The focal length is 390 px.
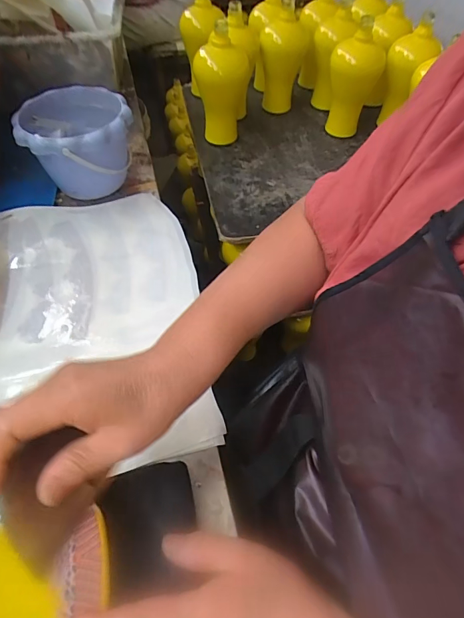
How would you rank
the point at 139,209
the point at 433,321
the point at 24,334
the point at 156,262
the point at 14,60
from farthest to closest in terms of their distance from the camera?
the point at 14,60 > the point at 139,209 > the point at 156,262 > the point at 24,334 > the point at 433,321

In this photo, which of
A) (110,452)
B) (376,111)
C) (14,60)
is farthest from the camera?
(376,111)

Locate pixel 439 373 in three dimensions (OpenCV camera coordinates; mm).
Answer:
(106, 33, 199)

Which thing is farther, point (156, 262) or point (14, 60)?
point (14, 60)

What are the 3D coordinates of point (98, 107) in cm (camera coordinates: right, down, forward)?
(-20.3, -30.6, 59.1)

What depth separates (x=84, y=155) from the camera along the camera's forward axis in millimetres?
512

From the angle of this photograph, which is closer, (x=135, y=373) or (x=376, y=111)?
(x=135, y=373)

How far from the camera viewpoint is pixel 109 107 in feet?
1.90

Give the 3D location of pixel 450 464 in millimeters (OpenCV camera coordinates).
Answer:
(107, 76, 192)

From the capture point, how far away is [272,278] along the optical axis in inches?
13.07

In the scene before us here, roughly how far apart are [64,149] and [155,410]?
0.39 metres

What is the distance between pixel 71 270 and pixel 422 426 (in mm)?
448

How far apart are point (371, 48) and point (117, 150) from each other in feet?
1.81

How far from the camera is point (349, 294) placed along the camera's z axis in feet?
0.86

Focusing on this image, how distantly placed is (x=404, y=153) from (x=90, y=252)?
1.372ft

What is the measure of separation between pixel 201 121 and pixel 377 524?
87.1 centimetres

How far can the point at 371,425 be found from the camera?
0.23 m

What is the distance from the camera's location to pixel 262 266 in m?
0.34

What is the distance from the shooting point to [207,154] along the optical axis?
79.8cm

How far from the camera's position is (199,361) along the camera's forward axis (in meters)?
0.28

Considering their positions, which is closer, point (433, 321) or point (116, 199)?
point (433, 321)

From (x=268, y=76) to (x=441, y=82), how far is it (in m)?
0.72

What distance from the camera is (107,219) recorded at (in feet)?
1.85
